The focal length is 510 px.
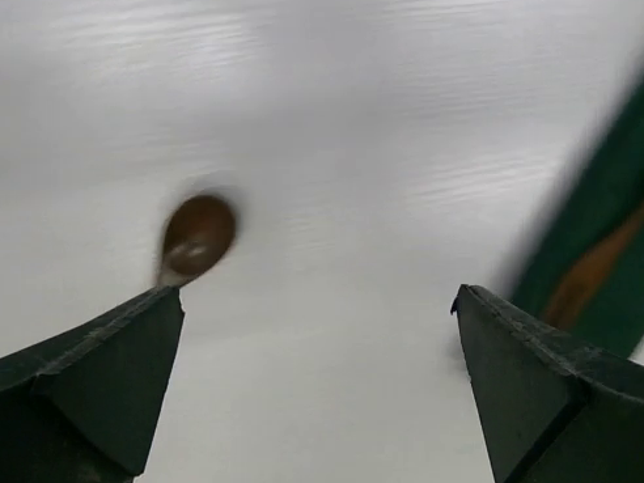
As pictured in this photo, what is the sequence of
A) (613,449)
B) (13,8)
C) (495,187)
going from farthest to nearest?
(495,187) → (13,8) → (613,449)

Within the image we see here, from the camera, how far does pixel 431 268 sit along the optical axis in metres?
0.271

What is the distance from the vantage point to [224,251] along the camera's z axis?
0.251m

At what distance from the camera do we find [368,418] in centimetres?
30.4

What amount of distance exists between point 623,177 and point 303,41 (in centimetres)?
16.8

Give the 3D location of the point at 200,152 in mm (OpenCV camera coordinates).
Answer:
(-57, -42, 241)

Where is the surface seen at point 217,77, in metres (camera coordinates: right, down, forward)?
(-0.046, -0.073, 0.229)

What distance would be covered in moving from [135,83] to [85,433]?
0.174 meters

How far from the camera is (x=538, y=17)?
0.228 meters

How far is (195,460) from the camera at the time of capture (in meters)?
0.307

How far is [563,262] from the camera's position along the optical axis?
10.50 inches

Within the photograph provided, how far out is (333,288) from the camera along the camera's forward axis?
27.2 centimetres

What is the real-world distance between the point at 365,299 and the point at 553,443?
19.1 centimetres

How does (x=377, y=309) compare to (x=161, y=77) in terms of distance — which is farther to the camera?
(x=377, y=309)

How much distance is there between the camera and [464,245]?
0.268m

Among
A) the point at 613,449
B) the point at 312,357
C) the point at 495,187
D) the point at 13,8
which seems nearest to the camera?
the point at 613,449

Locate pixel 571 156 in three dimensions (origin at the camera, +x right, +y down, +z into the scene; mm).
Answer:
(126, -43, 253)

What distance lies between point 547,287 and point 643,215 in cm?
5.9

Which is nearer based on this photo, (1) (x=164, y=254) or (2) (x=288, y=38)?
(2) (x=288, y=38)

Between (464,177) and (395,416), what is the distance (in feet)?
0.488

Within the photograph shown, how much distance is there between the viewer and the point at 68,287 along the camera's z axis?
0.262 meters

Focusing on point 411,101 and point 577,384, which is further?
point 411,101

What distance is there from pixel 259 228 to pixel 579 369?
0.630 feet
